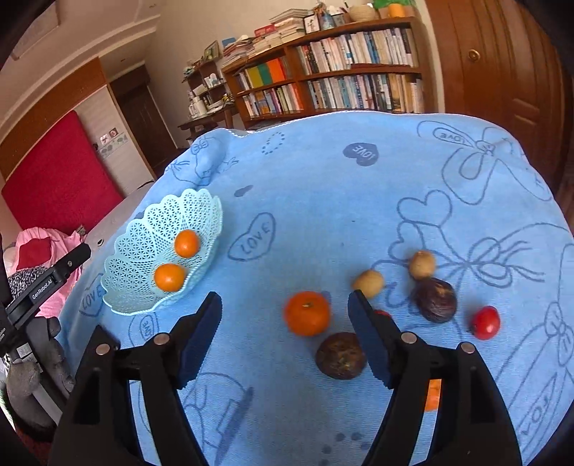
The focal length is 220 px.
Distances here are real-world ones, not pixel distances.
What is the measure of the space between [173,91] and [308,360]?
4455 millimetres

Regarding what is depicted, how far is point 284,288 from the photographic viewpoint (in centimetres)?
21.9

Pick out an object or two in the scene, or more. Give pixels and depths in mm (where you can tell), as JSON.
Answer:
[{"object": "red tomato", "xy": [484, 322]}, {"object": "pale green lattice basket", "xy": [128, 287], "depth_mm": 262}, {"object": "blue cloth", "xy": [323, 186], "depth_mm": 310}]

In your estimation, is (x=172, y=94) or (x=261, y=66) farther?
(x=172, y=94)

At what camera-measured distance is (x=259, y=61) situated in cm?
130.7

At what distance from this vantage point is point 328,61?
38.56 inches

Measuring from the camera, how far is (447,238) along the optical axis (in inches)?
7.44

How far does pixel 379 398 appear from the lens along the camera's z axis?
0.397 ft

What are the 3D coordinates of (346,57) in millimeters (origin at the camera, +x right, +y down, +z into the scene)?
(342, -987, 888)

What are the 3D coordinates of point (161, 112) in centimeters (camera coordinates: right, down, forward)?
(-300.0, -301.3, 412.4)

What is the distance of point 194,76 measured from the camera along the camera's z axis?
2050 mm

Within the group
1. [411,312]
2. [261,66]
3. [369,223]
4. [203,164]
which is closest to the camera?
[411,312]

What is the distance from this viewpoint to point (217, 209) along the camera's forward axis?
0.275m

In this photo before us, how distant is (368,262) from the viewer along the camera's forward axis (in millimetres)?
208

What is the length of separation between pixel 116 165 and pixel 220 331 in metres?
3.759

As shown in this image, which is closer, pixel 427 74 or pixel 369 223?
pixel 369 223

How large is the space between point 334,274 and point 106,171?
382.2 cm

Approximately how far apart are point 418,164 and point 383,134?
4.72 inches
